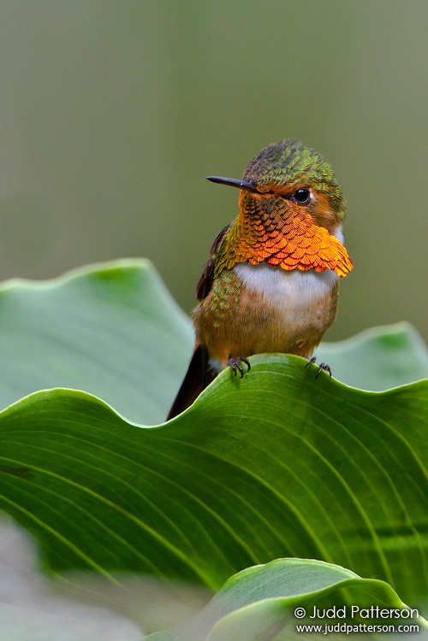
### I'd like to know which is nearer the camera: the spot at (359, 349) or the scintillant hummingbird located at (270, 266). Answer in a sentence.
Between the spot at (359, 349) and the scintillant hummingbird located at (270, 266), the lens is nearest to the scintillant hummingbird located at (270, 266).

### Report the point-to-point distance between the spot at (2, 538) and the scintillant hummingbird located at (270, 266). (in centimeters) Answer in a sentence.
Measured in 3D, the distance from the spot at (2, 538) to the scintillant hummingbird located at (270, 266) is 7.2 cm.

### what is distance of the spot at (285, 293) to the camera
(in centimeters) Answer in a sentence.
The estimated depth of the spot at (285, 293) from the camera is 22.0 cm.

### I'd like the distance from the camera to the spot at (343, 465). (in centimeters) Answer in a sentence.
Relative to the camera, the spot at (343, 465) sits at a depth of 18.4 cm.

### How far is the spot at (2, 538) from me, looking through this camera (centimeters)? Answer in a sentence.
The distance between the lens and the spot at (2, 538) is 18.5 cm.

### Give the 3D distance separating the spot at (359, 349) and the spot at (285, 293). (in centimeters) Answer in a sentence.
The direct distance between the spot at (359, 349) and the spot at (285, 293) works out to 5.3 cm.

